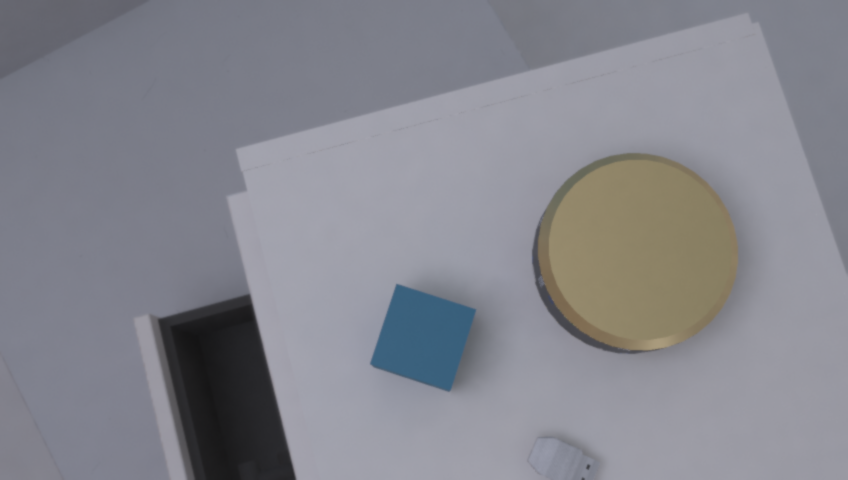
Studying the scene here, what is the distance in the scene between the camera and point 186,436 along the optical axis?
29.40 inches

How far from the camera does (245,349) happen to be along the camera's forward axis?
85.4cm

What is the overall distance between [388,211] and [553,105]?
0.302 feet

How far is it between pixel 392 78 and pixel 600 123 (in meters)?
0.46

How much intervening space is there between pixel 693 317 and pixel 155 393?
44.4cm

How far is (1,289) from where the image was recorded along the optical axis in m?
0.88

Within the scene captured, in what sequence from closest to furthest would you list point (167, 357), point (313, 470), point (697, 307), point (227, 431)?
point (697, 307)
point (313, 470)
point (167, 357)
point (227, 431)

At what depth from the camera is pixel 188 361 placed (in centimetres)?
79.0

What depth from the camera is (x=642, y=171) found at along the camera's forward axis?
42.9 cm

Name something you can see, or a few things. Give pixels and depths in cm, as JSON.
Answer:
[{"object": "cube", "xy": [423, 337], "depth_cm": 41.7}]

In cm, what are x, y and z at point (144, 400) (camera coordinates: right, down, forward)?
(-23.9, 13.7, 86.1)

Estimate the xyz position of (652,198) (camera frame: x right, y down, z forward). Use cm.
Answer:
(9.7, -1.8, 42.7)

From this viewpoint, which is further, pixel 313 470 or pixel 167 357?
pixel 167 357

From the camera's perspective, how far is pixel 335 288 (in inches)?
17.94

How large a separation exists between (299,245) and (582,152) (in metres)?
0.14

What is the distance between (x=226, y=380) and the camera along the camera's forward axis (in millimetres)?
850

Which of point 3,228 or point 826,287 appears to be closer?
point 826,287

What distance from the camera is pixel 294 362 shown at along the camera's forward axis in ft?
1.48
